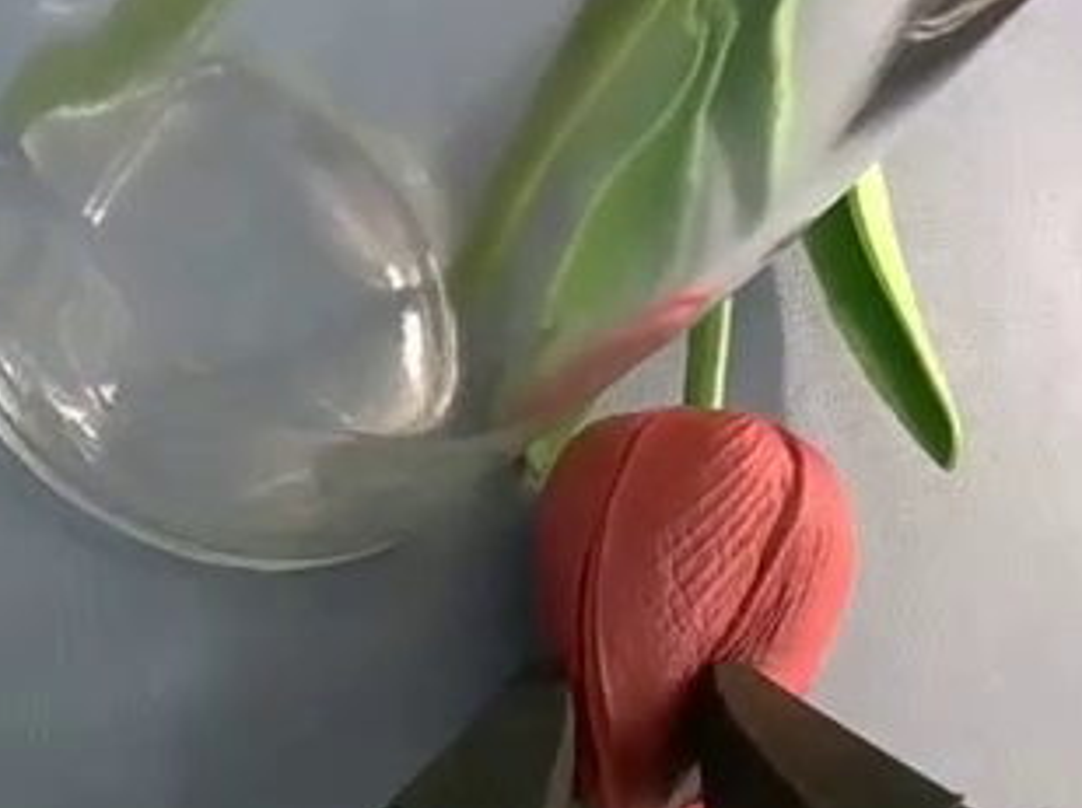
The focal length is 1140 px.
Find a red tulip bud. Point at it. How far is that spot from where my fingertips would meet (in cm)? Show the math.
Where the fingertips would meet: pixel (663, 722), depth ≈ 10.9 cm
Red tulip bud: pixel (688, 592), depth ≈ 10.5 cm
Ahead = object depth - fingertip depth = 10.5 - 10.9 = -0.4 cm
Right of the fingertips ≈ 0.2 cm
Down from the fingertips ≈ -1.3 cm
Total distance = √(ahead² + right² + down²) = √((-0.4)² + 0.2² + (-1.3)²) = 1.4 cm
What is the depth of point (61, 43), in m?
0.112
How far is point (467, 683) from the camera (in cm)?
11.8
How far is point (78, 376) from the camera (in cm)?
10.4
